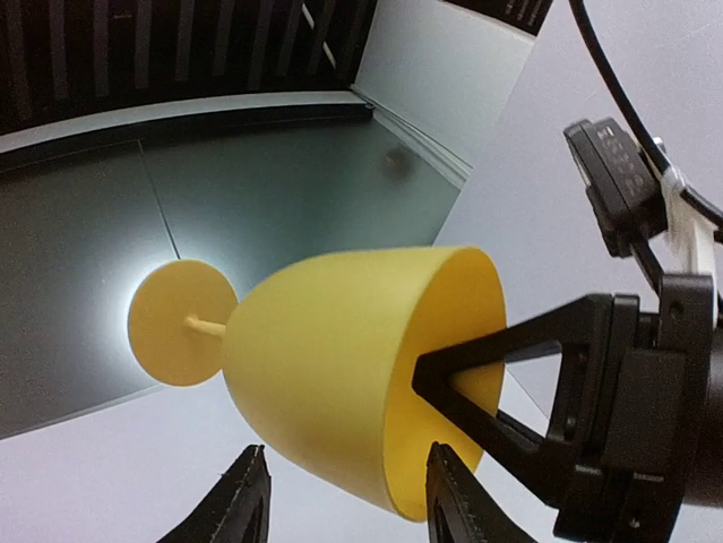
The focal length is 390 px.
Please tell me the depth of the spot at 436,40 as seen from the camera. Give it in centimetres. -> ~124.8 centimetres
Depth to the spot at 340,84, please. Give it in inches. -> ~65.1 inches
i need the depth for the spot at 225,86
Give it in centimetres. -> ~134.5 centimetres
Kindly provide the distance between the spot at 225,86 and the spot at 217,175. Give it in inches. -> ~21.7 inches
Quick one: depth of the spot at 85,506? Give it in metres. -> ~0.386 metres
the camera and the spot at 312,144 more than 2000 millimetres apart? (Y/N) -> N
